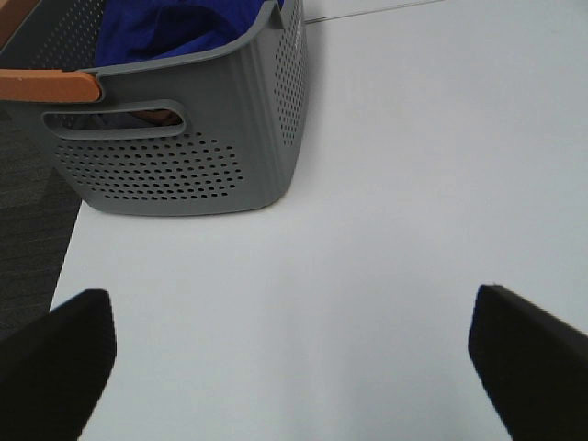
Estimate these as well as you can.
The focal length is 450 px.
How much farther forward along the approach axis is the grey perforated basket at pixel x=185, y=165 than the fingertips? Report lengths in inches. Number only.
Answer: 11.4
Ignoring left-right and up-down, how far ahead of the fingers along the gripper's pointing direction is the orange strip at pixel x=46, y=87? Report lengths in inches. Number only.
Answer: 9.6
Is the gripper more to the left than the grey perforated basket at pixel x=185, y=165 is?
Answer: No.
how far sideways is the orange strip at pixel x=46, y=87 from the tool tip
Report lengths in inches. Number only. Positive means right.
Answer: -6.9
